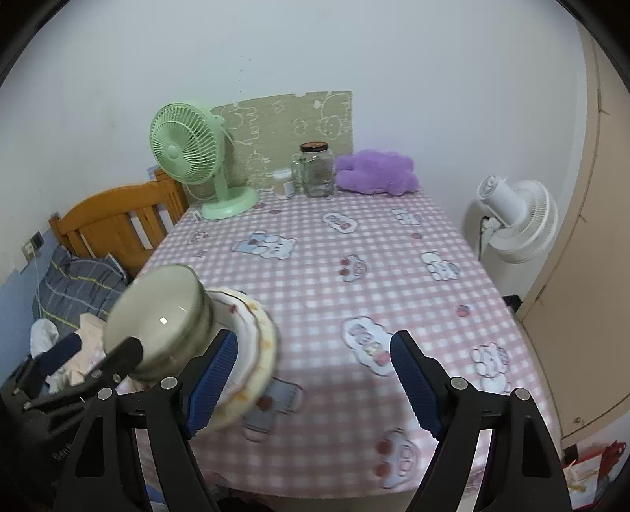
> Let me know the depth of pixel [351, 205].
Pixel [351, 205] sits about 0.573m away.
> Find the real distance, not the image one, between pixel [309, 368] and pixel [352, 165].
0.536m or so.
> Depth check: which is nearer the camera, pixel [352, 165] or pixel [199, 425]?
The closer one is pixel [199, 425].
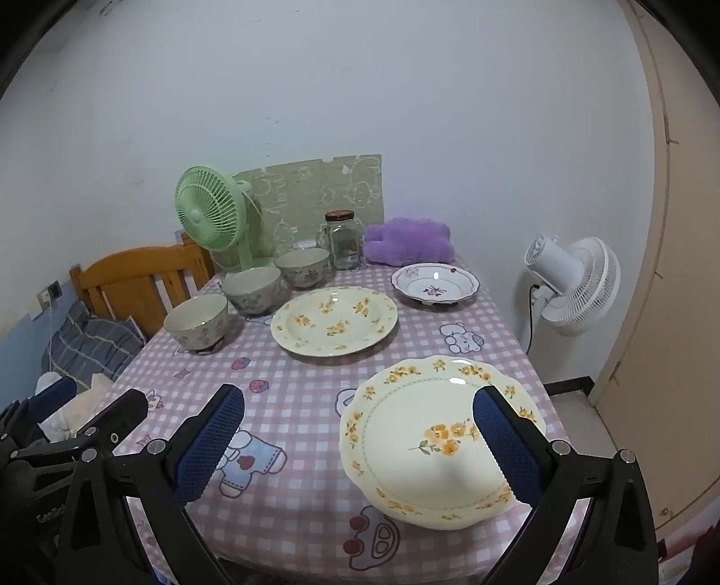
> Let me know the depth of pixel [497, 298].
Pixel [497, 298] sits about 0.818m away.
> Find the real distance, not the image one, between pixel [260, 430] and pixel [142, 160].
0.944m or so.
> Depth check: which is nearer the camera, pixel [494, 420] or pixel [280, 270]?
The closer one is pixel [494, 420].
